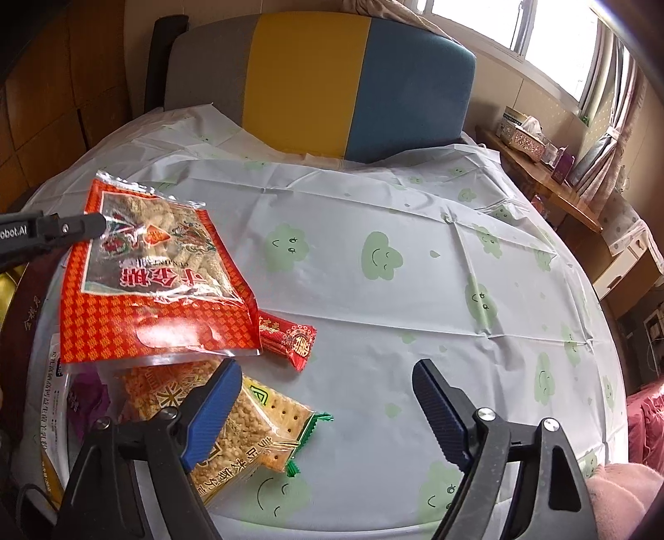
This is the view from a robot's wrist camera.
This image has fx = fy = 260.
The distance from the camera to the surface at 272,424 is 4.8 inches.
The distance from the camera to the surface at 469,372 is 7.7 inches.
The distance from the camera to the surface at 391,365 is 7.6 inches.
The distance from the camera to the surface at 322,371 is 7.3 inches.
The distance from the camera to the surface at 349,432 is 6.3 inches.
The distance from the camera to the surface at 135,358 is 3.8 inches.
